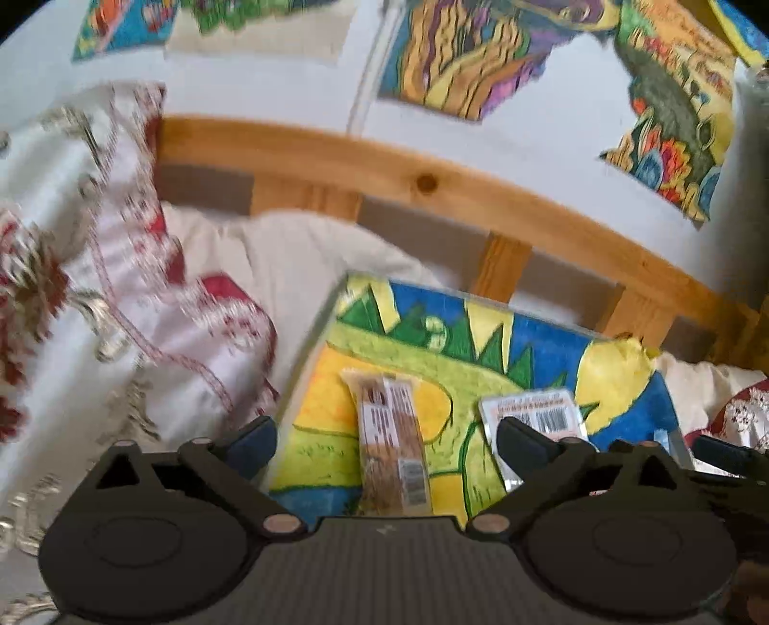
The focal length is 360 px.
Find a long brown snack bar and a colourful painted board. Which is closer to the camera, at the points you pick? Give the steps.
Long brown snack bar: pixel (392, 447), depth ≈ 20.0 cm
Colourful painted board: pixel (528, 346), depth ≈ 34.6 cm
Compare the depths: 20.0 < 34.6
Closer to the camera: long brown snack bar
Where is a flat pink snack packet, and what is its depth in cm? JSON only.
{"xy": [543, 410], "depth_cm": 28.0}
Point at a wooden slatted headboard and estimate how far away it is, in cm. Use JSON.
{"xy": [432, 182], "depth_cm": 33.6}
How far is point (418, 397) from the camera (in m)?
0.286
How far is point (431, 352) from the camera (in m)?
0.326
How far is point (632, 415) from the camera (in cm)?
30.2
